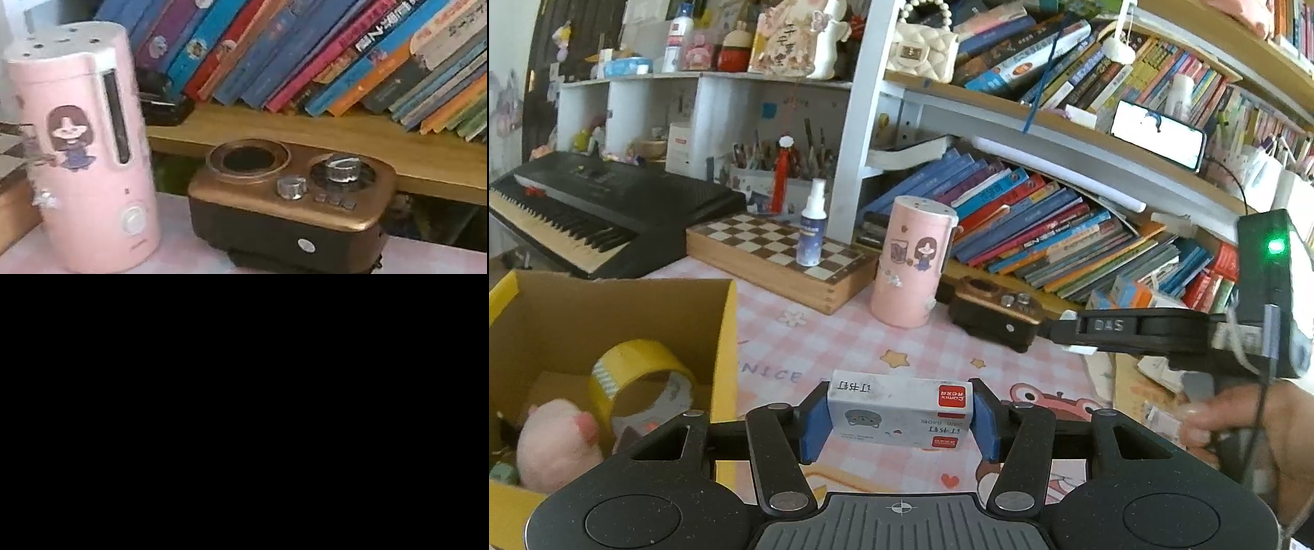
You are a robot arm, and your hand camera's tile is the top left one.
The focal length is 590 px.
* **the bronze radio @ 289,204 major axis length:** 0.134 meters
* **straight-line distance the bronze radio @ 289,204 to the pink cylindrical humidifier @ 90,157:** 0.129 meters
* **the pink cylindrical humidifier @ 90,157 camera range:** 0.367 meters
